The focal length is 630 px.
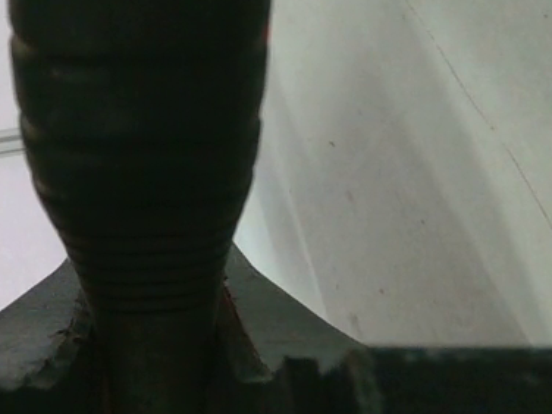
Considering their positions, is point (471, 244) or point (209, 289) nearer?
point (209, 289)

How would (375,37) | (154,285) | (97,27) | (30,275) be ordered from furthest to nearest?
(30,275) > (375,37) > (154,285) > (97,27)

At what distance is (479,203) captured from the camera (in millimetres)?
222

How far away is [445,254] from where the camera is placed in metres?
0.25

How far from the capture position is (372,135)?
288 mm

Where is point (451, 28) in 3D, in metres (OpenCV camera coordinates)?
(0.057, -0.059, 0.218)

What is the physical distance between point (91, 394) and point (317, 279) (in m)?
0.30

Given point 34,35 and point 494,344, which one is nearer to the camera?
point 34,35

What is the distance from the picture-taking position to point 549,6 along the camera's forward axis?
0.17 m

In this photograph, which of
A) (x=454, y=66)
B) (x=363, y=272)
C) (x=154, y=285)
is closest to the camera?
(x=154, y=285)

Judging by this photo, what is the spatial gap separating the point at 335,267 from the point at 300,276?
66mm

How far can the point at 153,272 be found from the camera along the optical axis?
78 millimetres

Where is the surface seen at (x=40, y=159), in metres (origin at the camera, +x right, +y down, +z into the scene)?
(-0.025, -0.005, 0.064)

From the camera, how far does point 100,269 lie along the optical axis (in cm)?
7.7

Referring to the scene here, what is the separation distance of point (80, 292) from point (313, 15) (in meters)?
0.26

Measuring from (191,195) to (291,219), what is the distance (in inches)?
14.01

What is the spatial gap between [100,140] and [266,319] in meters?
0.04

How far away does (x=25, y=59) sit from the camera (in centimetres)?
5.7

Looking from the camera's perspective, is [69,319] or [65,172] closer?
[65,172]

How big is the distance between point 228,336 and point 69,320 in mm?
22

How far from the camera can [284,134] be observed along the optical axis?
1.333ft

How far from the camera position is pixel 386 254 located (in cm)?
29.7

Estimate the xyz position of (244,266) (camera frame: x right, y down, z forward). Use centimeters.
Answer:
(-0.6, 1.0, 11.5)
